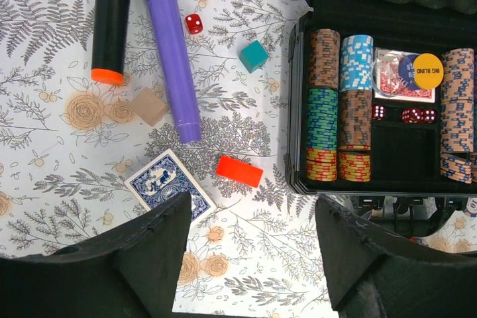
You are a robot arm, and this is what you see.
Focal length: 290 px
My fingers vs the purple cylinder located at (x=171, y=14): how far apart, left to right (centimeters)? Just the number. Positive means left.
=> +9.4
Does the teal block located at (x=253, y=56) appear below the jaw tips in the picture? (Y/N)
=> N
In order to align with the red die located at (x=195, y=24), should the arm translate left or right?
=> left
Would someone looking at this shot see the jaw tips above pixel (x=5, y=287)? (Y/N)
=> Y
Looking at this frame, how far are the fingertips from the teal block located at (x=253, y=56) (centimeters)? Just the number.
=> 24.4
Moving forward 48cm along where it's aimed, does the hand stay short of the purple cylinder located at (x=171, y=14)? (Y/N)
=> N
